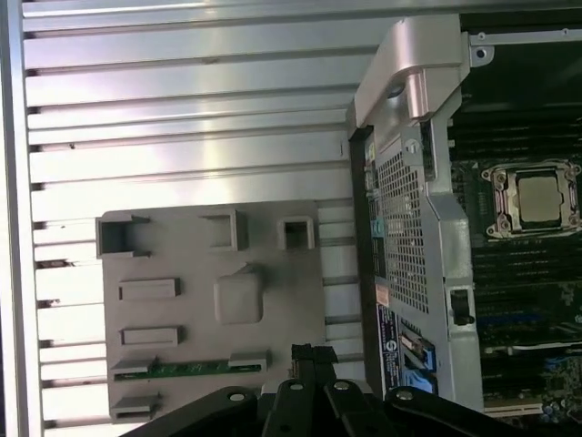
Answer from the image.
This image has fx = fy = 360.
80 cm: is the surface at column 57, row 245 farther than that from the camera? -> no
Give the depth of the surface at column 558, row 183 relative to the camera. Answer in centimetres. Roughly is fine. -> approx. 35 cm
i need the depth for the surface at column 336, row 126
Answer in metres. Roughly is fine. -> approx. 0.37 m
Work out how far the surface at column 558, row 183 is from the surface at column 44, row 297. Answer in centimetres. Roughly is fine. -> approx. 53 cm
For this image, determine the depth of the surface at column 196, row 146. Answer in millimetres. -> approx. 368 mm
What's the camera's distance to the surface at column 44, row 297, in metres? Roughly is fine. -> approx. 0.36 m
